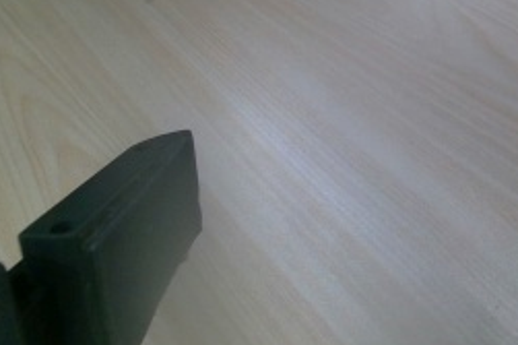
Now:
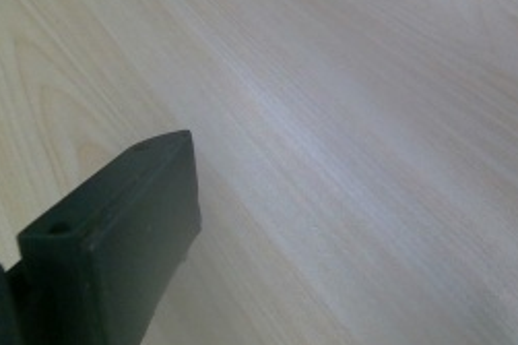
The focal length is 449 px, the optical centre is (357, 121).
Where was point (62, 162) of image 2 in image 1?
[44, 165]
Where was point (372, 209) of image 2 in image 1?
[333, 194]
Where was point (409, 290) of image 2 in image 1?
[366, 264]
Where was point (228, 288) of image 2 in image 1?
[199, 271]
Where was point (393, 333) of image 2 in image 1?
[351, 303]
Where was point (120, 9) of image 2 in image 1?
[98, 23]
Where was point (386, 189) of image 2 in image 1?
[346, 175]
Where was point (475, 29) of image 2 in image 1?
[428, 28]
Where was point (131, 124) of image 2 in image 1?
[108, 128]
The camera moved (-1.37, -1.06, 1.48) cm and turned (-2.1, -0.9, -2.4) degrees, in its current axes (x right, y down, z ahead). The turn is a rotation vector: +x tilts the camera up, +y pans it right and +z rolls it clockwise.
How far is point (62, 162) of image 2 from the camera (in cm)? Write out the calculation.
Same point in image 1: (44, 165)
Lens distortion: small
With the camera's turn undone = (44, 165) rotated by (2.1, 0.9, 2.4) degrees = (54, 135)
Disparity in y = 135 - 162 = -27 px
Pixels from centre = 135 - 121 = 14 px
Depth = (focal length * move down - pixels from centre * move ahead) / disparity = (449 * (-1.06) - 14 * 1.48) / (-27) = (-475.94 - 20.72) / (-27) = -496.66 / (-27) = 18.4 cm
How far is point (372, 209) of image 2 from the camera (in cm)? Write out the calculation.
Same point in image 1: (333, 194)
Lens distortion: small
With the camera's turn undone = (333, 194) rotated by (2.1, 0.9, 2.4) degrees = (337, 176)
Disparity in x = 337 - 372 = -35 px
Pixels from centre = 337 - 357 = -20 px
Depth = (focal length * move right - pixels from centre * move ahead) / disparity = (449 * (-1.37) - (-20) * 1.48) / (-35) = (-615.13 - (-29.6)) / (-35) = -585.53 / (-35) = 16.7 cm
